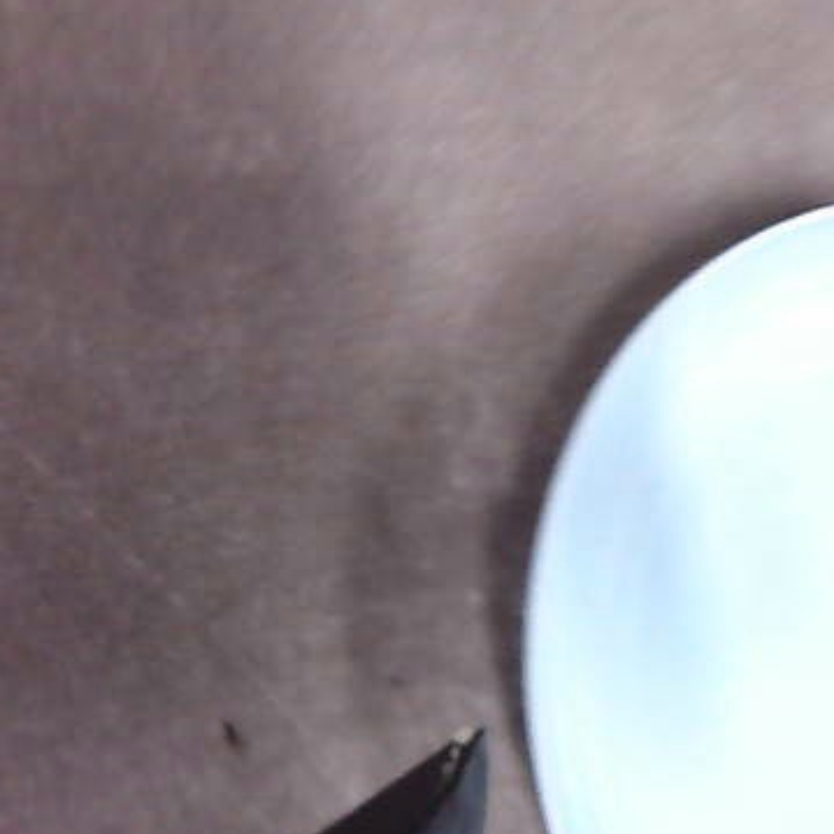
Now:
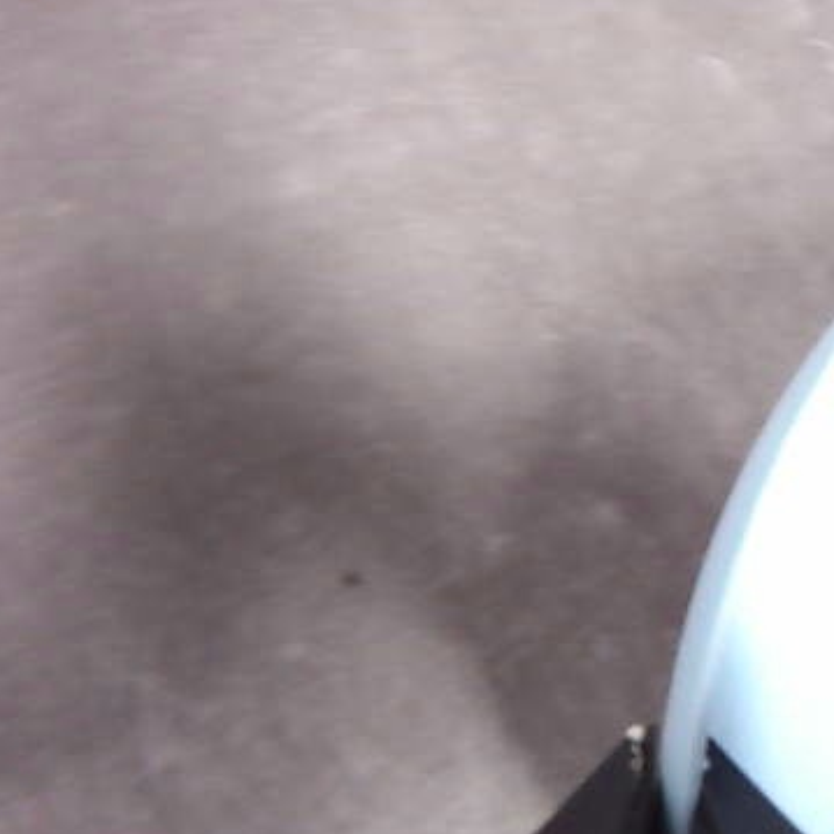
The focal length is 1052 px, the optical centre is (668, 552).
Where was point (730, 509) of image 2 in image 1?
moved
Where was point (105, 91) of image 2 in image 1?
out of view
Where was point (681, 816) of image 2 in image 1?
on the gripper
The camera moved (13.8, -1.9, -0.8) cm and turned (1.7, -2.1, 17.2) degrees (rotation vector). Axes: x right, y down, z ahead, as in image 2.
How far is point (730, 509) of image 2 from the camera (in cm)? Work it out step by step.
In image 1: it moved, so can't triangulate
Depth by eye ≈ 12.2 cm
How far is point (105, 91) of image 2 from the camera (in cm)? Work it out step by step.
In image 1: out of view, so can't triangulate
Depth by eye ≈ 26.7 cm
